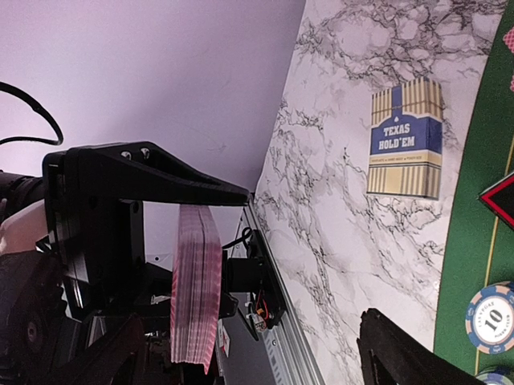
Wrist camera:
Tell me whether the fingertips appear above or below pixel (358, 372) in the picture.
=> above
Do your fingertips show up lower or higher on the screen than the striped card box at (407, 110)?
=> lower
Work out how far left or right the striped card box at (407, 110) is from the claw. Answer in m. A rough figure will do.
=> right: 0.12
